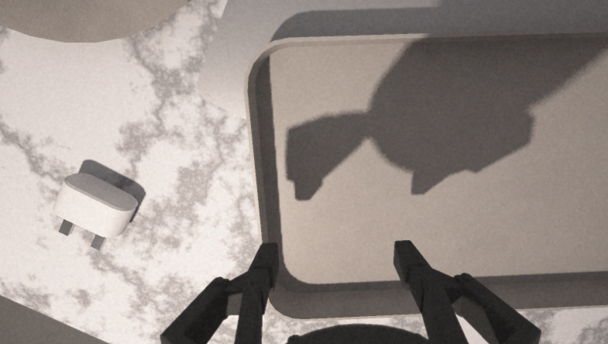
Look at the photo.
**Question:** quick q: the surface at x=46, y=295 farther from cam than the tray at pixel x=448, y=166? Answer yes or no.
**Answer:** Yes

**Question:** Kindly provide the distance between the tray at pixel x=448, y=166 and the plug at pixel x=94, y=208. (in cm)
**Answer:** 23.5

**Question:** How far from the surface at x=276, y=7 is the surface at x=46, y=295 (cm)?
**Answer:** 27.8

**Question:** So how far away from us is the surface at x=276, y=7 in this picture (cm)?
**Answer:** 16.4

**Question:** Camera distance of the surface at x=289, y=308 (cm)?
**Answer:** 20.8

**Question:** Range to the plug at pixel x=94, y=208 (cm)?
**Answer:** 18.3

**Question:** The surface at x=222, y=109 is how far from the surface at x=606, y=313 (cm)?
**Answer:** 35.8

